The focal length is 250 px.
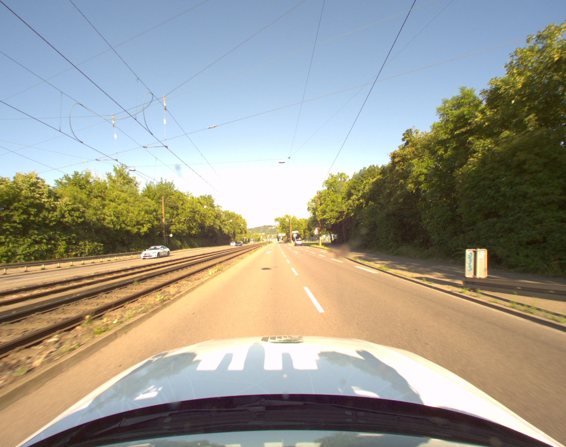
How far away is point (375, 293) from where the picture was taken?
679 cm

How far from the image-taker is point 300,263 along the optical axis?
16277 millimetres

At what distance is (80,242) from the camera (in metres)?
27.6

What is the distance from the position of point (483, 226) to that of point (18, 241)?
32159 millimetres

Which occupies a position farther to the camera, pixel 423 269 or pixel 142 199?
pixel 142 199

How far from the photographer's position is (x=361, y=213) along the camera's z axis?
2951 cm

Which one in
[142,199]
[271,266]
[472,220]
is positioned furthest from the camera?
[142,199]

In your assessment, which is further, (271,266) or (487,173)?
(271,266)

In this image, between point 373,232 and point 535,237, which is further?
point 373,232

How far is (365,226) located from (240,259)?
593 inches

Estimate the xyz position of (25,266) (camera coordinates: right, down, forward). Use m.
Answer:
(-17.91, 2.95, 17.24)

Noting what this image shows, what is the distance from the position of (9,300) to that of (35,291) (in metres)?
0.72

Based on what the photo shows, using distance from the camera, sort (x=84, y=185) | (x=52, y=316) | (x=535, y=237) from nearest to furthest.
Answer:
(x=52, y=316), (x=535, y=237), (x=84, y=185)

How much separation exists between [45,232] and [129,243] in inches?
663

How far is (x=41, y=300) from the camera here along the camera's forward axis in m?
6.01

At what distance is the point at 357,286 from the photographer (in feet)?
25.6

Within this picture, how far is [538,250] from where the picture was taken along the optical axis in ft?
29.8

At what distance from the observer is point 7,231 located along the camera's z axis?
20.3m

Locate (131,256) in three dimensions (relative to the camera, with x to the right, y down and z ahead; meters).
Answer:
(-19.24, 4.10, 31.74)

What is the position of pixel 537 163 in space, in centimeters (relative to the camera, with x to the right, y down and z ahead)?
(884, -202, 916)

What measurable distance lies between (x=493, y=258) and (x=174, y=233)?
201 feet

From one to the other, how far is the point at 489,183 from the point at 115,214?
41.5m

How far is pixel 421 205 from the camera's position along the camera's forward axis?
19.4 meters
